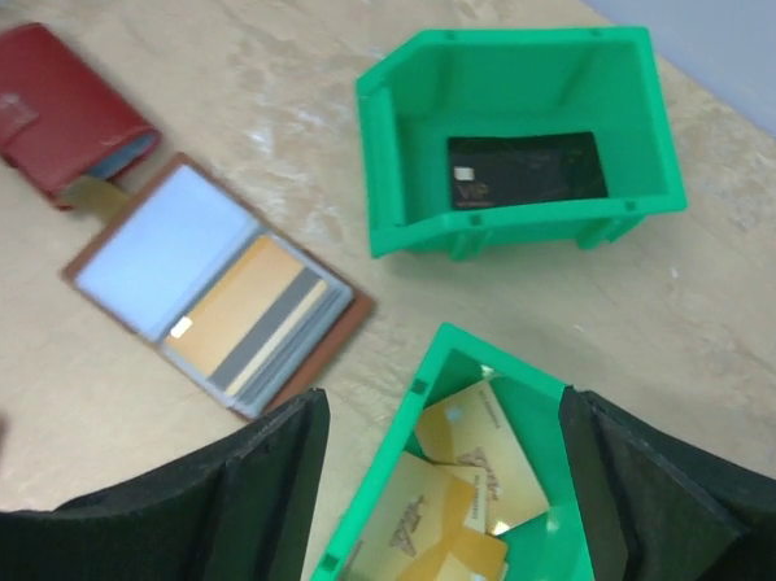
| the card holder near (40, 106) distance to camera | 33.0 cm |
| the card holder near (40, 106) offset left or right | left: 24.2 cm |
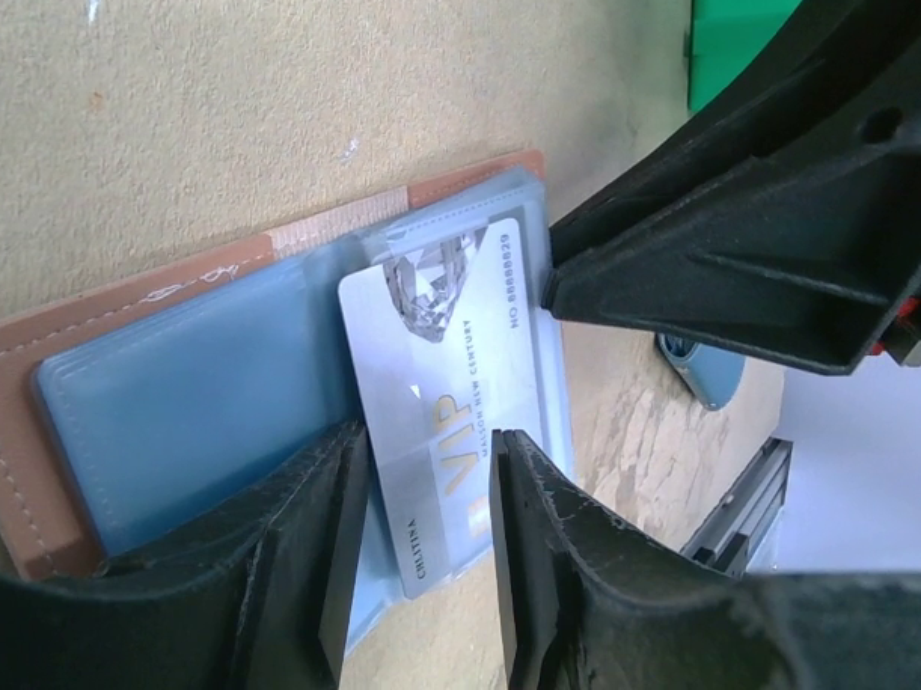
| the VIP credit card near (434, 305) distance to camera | 14.9 cm |
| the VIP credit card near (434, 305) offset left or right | right: 0.2 cm |
